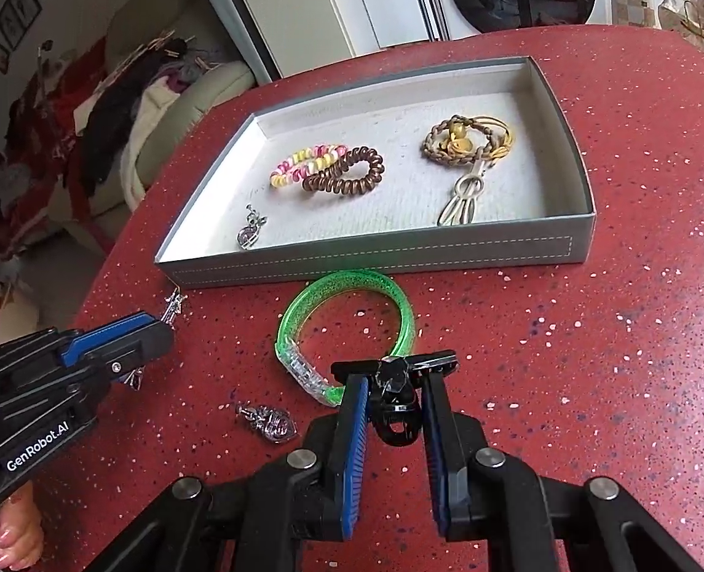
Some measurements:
1. What's the depth to point column 331, row 112?
354 millimetres
2. What distance is point column 414, row 79 from the camera at?
307 millimetres
3. Between point column 209, row 435 and point column 579, row 354, which is at greater depth?
point column 209, row 435
4. Work out how far point column 407, row 385 is from the camera's viewpoint.
114 millimetres
5. Could you work out the distance between point column 479, row 568 and point column 213, row 112?
675 millimetres
